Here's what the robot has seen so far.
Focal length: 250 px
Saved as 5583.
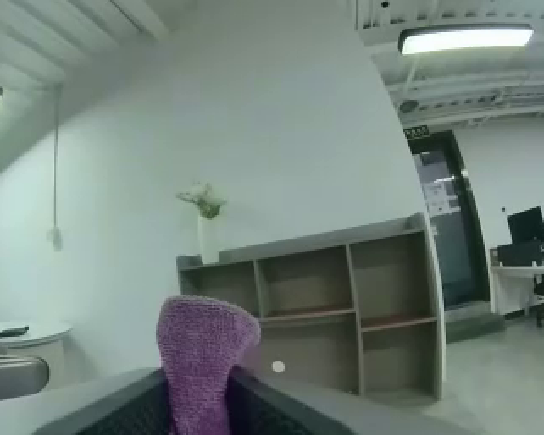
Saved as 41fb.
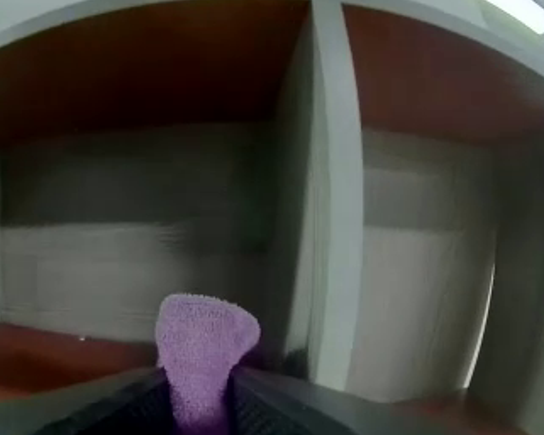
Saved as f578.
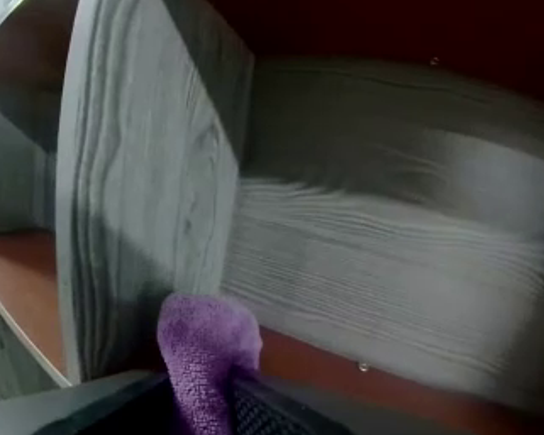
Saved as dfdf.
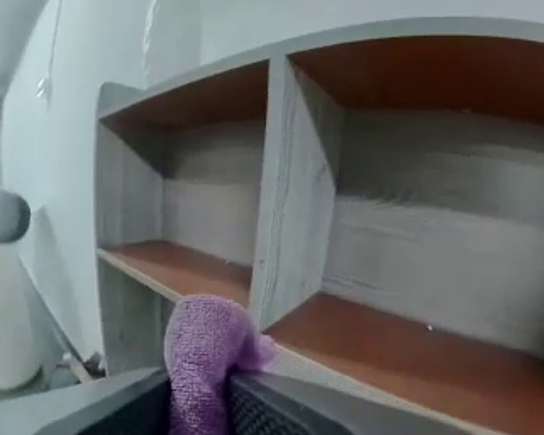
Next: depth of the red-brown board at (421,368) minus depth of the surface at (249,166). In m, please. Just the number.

-0.170

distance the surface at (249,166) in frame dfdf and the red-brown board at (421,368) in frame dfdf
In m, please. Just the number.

0.284

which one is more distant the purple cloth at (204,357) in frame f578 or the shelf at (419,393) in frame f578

shelf

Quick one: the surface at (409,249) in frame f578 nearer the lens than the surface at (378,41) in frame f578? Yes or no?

No

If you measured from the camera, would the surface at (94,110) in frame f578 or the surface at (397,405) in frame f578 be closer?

surface at (94,110) in frame f578

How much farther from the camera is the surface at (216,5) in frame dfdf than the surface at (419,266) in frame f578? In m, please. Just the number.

0.190

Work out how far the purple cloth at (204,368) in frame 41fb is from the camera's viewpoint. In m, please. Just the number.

0.086

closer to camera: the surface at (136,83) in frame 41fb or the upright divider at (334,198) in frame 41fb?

upright divider at (334,198) in frame 41fb

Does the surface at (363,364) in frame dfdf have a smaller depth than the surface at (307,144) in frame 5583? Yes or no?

Yes

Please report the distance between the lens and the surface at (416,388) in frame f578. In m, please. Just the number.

0.153

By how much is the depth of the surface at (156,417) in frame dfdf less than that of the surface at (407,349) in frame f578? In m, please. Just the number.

0.094

